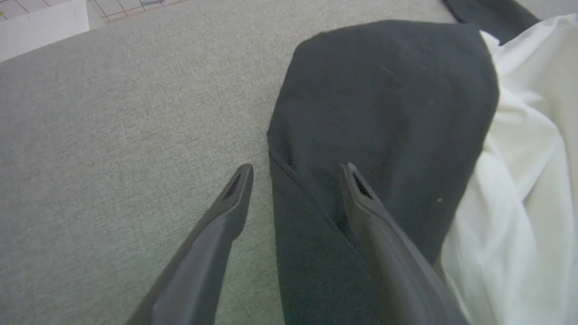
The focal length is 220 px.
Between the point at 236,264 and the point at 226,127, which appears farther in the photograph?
the point at 226,127

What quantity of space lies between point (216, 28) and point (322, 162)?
15.4cm

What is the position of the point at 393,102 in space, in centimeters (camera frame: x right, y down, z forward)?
(6.6, -3.2, 13.7)

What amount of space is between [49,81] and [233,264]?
7.81 inches

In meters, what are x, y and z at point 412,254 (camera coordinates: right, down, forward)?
(0.038, 0.030, 0.065)

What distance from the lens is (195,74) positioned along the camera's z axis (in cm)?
16.9

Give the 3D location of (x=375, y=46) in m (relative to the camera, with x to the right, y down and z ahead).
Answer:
(0.058, -0.069, 0.142)

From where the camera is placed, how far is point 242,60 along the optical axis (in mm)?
176

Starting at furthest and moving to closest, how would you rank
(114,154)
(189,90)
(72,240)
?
1. (189,90)
2. (114,154)
3. (72,240)

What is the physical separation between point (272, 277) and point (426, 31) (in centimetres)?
18.4

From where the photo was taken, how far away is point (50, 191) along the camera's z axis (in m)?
0.130

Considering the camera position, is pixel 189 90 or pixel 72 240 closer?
pixel 72 240

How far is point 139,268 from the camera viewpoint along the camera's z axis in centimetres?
11.7

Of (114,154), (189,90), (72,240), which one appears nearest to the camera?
(72,240)

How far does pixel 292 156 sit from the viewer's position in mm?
131

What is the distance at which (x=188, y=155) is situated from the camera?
0.467 ft

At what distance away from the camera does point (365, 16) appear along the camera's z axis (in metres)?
0.207

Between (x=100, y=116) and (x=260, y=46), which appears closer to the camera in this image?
(x=100, y=116)

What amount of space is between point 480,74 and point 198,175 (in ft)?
0.619

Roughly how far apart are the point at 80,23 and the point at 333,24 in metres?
0.618

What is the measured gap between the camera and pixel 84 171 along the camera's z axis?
0.135 meters

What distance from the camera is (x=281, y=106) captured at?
14.8 cm
